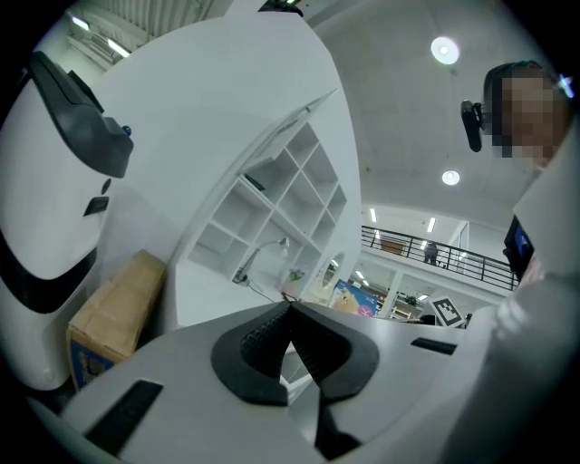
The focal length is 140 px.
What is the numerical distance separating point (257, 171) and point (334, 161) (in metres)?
1.014

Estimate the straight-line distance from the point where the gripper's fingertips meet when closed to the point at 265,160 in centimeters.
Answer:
42.1

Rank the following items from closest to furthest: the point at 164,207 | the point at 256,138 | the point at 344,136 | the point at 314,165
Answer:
the point at 164,207 → the point at 256,138 → the point at 314,165 → the point at 344,136

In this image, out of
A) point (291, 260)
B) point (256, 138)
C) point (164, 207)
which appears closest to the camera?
point (164, 207)

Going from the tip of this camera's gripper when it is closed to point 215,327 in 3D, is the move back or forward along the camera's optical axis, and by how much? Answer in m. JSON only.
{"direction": "back", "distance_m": 0.046}

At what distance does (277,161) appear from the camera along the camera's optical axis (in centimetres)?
86.9

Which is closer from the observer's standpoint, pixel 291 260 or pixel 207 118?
pixel 207 118

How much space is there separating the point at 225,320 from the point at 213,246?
0.849 meters

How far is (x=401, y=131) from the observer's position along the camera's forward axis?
2632 mm

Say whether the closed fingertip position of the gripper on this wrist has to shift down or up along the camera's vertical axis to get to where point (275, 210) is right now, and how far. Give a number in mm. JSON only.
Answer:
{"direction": "up", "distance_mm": 179}

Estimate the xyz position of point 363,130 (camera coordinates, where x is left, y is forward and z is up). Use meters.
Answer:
(-2.239, 3.214, 3.030)

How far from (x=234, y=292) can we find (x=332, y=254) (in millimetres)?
1459

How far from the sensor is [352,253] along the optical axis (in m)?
2.308

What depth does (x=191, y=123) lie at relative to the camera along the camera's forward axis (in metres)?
0.563

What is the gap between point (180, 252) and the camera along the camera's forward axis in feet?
1.803

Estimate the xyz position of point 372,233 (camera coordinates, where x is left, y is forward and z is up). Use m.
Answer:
(-2.762, 4.070, -0.052)

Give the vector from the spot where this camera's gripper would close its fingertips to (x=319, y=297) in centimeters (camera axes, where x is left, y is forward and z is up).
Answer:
(-40.1, 157.3, -81.9)

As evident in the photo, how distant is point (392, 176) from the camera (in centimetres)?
380.3

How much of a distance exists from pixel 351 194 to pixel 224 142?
1.714 metres

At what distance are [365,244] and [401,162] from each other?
2.894m

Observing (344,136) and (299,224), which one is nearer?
(299,224)

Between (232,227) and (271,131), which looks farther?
(232,227)

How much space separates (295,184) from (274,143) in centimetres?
51.6

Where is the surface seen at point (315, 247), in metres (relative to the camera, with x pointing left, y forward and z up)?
(-0.234, 1.153, -0.138)

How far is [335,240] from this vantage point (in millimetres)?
1787

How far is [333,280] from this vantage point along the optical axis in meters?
2.024

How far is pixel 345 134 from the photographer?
4.868ft
